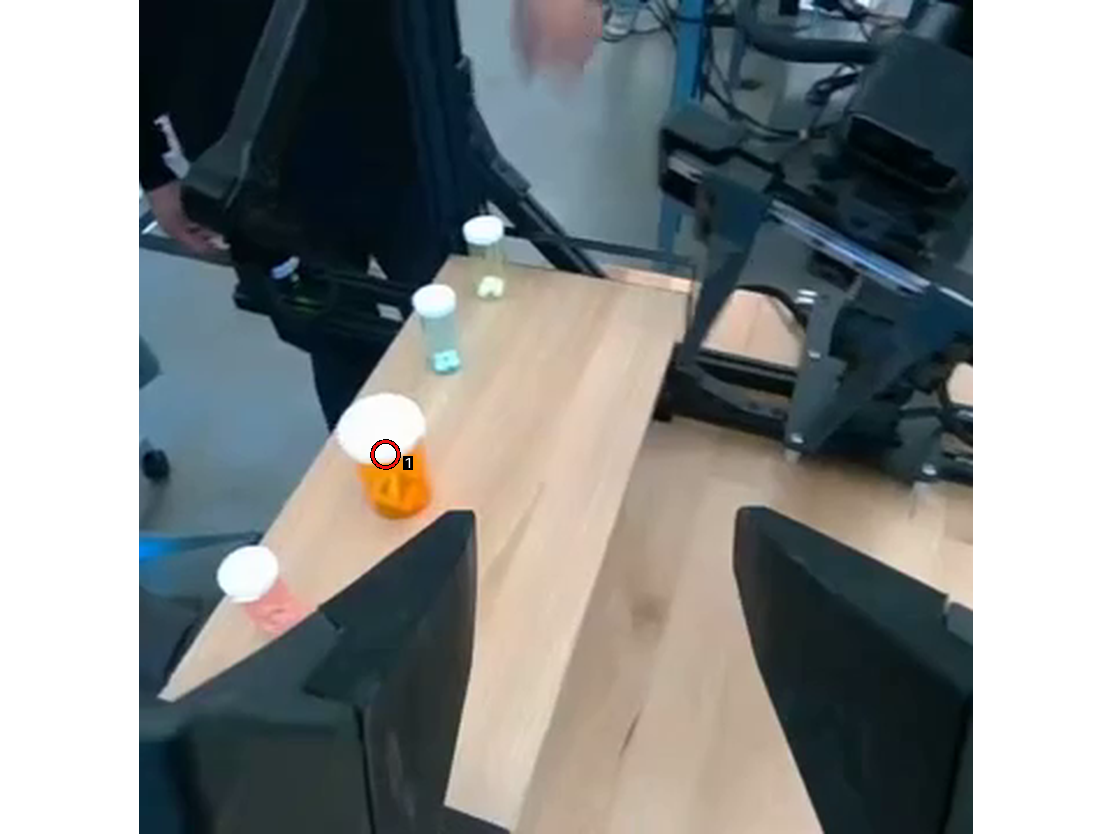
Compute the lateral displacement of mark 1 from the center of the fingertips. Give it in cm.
Left by 9.5 cm
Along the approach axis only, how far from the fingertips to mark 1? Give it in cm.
27.5 cm
